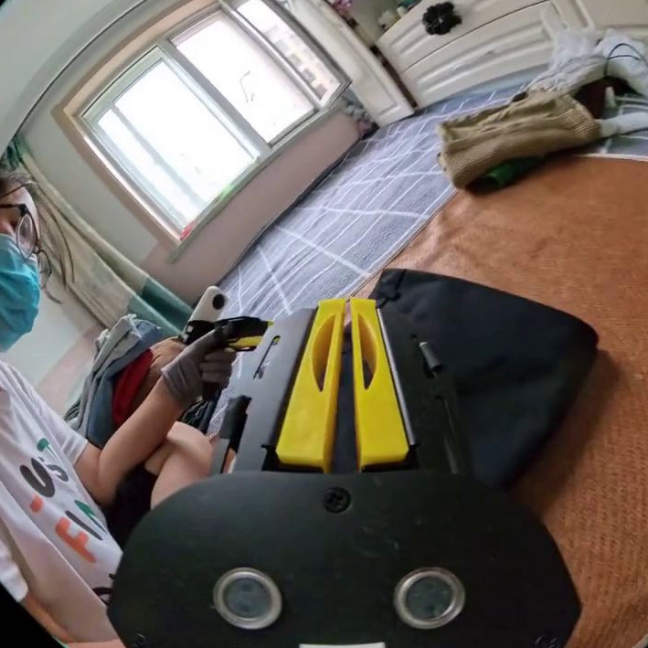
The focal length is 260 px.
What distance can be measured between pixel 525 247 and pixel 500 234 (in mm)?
56

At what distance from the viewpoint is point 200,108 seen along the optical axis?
1.492m

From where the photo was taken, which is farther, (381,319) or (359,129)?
(359,129)

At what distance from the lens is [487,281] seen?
29.4 centimetres

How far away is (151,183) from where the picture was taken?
1.632 metres

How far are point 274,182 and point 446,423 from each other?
1930mm

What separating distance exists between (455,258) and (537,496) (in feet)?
1.116

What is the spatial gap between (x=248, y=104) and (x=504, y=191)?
2140 millimetres

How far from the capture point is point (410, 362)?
83mm

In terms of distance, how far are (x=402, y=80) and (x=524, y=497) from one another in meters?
1.714

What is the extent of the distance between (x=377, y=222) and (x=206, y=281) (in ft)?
5.001

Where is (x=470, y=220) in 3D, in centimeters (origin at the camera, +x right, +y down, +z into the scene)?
(25.7, -18.2, 38.4)

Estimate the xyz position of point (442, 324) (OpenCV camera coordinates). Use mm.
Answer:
(124, 1, 251)

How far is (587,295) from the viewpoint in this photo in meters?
0.176

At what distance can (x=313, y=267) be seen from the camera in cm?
75.0

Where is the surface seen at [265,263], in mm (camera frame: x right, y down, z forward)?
(-281, -281, 1184)

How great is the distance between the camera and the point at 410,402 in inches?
2.81

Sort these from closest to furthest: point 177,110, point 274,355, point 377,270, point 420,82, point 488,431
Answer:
point 274,355
point 488,431
point 377,270
point 420,82
point 177,110

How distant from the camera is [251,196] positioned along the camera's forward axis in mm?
1649

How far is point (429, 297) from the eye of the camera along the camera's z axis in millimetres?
285

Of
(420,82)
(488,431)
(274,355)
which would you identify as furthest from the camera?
(420,82)

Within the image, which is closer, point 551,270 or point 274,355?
point 274,355
